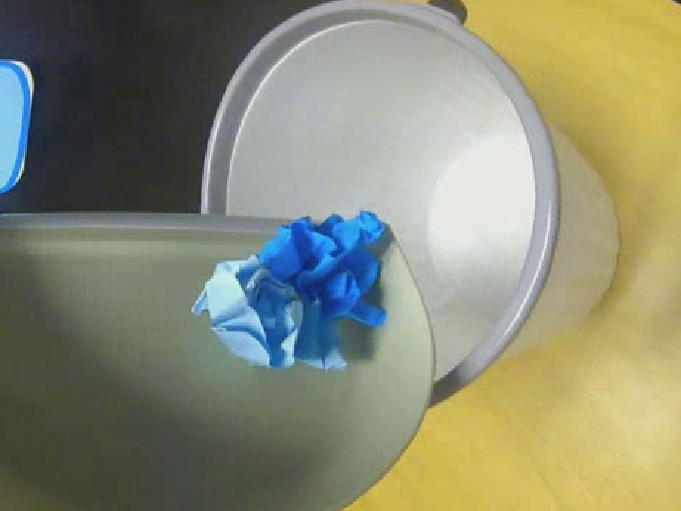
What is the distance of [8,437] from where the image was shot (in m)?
0.100

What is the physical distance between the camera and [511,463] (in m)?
0.365

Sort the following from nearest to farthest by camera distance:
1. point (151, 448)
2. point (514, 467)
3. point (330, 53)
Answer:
1. point (151, 448)
2. point (330, 53)
3. point (514, 467)

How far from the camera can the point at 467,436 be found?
40.4cm

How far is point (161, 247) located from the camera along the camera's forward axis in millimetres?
152

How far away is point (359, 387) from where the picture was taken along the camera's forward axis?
0.505 feet

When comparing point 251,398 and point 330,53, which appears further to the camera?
point 330,53

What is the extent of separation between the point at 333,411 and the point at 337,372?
1.5 centimetres

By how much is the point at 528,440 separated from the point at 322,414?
297 mm

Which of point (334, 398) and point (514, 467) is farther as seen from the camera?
point (514, 467)

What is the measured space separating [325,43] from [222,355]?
8.07 inches

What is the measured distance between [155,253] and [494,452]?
14.33 inches

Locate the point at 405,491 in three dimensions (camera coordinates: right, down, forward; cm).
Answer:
(8.8, 26.3, 43.9)

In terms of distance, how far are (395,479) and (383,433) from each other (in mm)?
375

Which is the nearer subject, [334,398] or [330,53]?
[334,398]

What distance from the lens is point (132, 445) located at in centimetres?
11.6

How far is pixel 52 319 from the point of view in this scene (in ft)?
0.412

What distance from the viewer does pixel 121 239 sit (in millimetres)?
147

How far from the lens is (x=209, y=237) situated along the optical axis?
15.8 centimetres

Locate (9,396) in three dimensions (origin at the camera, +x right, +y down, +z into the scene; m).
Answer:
(-0.095, 0.046, 0.108)

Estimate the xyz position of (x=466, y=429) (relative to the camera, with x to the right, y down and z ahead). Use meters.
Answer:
(0.129, 0.168, 0.407)

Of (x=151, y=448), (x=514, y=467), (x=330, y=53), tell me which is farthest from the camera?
(x=514, y=467)

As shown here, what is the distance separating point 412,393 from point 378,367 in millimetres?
19
